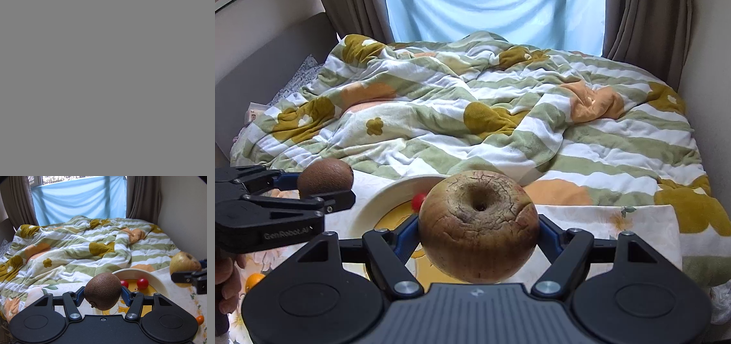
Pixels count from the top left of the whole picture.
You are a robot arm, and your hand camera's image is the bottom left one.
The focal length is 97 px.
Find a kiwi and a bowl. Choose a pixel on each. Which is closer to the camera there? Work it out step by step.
Kiwi: pixel (103, 290), depth ≈ 11.8 cm
Bowl: pixel (160, 284), depth ≈ 22.9 cm
Comparison: 11.8 < 22.9
Closer to the camera: kiwi
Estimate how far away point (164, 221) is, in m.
0.938
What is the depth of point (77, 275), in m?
0.493
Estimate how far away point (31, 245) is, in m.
0.612
